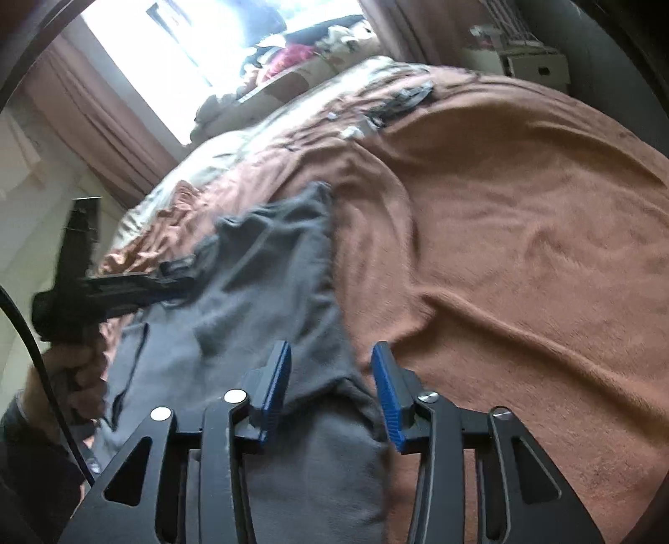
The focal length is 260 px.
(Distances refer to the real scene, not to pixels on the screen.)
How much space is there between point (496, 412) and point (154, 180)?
1.796 meters

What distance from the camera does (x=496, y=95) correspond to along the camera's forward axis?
7.62 inches

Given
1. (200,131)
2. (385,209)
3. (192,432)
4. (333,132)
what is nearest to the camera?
(192,432)

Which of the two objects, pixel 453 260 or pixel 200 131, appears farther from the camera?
pixel 200 131

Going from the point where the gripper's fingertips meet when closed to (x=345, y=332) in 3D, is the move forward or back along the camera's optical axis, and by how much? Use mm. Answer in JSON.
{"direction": "forward", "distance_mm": 51}

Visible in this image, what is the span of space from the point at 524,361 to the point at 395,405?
89 mm

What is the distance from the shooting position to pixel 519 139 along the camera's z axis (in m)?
0.182

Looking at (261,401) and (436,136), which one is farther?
(436,136)

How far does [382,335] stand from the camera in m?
0.164

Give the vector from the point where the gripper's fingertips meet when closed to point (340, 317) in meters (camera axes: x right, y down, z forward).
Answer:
(0.004, -0.013, 0.058)

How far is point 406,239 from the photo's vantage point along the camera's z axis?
0.616ft

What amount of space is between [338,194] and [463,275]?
0.532ft

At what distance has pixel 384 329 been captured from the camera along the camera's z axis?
0.543 feet

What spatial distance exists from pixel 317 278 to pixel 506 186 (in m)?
0.178

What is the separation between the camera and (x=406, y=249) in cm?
18.4

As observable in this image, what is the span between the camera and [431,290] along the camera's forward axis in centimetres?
15.8

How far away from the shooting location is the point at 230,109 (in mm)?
1071

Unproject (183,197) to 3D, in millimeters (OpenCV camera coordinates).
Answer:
(-383, -222, 573)

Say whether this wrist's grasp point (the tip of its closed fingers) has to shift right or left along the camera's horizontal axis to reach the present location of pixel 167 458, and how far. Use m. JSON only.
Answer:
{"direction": "left", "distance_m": 0.046}

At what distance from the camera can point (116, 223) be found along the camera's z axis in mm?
1207

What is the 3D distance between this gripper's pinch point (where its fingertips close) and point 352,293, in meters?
0.072

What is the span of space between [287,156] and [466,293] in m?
0.339

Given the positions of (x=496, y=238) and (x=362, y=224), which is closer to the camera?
(x=496, y=238)

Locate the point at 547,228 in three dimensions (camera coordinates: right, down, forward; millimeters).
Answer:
(151, -39, 138)

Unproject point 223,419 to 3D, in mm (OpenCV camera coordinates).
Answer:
(-32, 40, 66)

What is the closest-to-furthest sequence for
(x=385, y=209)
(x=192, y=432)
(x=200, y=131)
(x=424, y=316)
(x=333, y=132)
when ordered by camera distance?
(x=192, y=432) < (x=424, y=316) < (x=385, y=209) < (x=333, y=132) < (x=200, y=131)

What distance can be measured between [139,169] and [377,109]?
1579 millimetres
